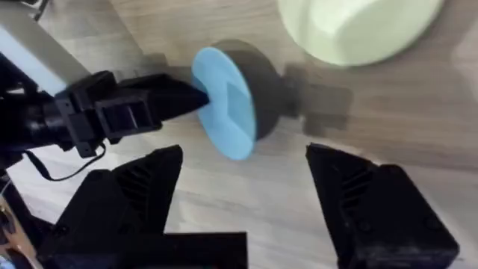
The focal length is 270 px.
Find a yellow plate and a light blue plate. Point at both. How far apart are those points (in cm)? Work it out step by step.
Yellow plate: at (352, 32), depth ≈ 21.2 cm
Light blue plate: at (228, 115), depth ≈ 27.5 cm
Offset in the image plane ≈ 11.7 cm
Depth offset = 27.5 - 21.2 = 6.3 cm
Total distance = sqrt(offset in the image plane^2 + depth offset^2) = sqrt(11.7^2 + 6.3^2) = 13.3 cm
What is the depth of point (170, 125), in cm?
36.0
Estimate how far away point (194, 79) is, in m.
0.30
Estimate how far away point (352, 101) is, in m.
0.24
